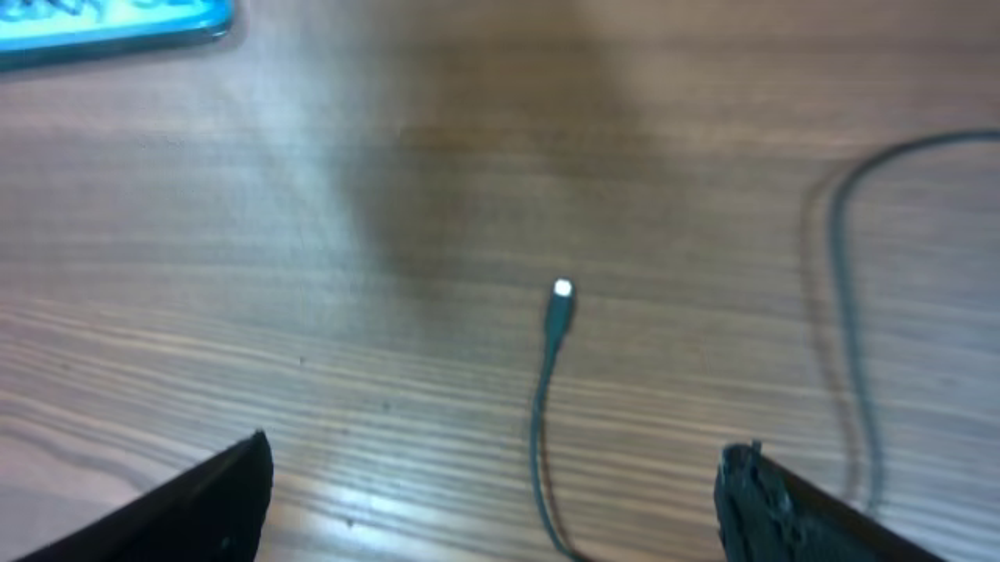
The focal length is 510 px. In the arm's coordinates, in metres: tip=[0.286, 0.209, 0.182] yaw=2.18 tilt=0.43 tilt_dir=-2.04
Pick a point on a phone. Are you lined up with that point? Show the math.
Phone: pixel (53, 30)
Spot straight below the gripper: (569, 325)
Gap right in the picture ≈ -0.356 m
Gap up in the picture ≈ 0.192 m
Picture right, in the arm's axes = (cos(yaw), sin(yaw)) = (cos(2.18), sin(2.18)) = (-0.572, 0.820)
Picture up, in the arm's axes = (-sin(yaw), cos(yaw)) = (-0.820, -0.572)
Move = gap right × picture right + gap up × picture up = -0.356 × (-0.572, 0.820) + 0.192 × (-0.820, -0.572) = (0.046, -0.402) m
Target = tip + move = (0.286, 0.209) + (0.046, -0.402) = (0.332, -0.193) m
Length of the move = √(0.046² + (-0.402)²) = 0.405 m
Lined up (within 0.02 m)? 0.405 ≥ 0.02, so no
